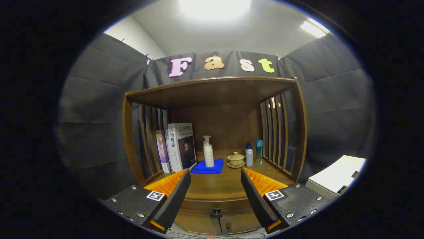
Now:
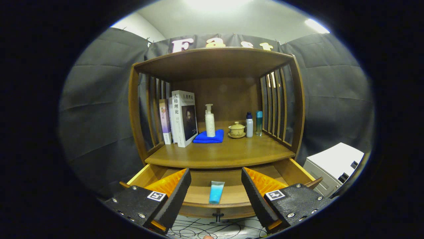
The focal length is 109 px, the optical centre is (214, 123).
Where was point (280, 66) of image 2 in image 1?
[281, 92]
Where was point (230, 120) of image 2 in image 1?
[229, 149]
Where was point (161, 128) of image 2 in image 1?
[159, 158]
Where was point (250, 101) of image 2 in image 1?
[250, 128]
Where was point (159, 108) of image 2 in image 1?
[156, 138]
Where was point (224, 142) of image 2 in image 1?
[223, 172]
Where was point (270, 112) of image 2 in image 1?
[270, 139]
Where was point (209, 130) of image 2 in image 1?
[208, 161]
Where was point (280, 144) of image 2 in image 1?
[280, 173]
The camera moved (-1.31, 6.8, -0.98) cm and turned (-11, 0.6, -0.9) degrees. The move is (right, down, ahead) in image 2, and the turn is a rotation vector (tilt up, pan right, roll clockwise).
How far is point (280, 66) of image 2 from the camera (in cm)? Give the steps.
In image 1: (281, 92)
Lens distortion: too large to triangulate
Depth by eye: about 31.8 cm
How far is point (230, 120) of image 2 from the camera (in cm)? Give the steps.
In image 1: (229, 149)
Lens distortion: small
Corrected for the turn = (229, 149) rotated by (11, -0.6, 0.9) degrees = (227, 128)
Disparity in y = 128 - 120 = 8 px, too small to triangulate
Depth by eye: about 62.6 cm
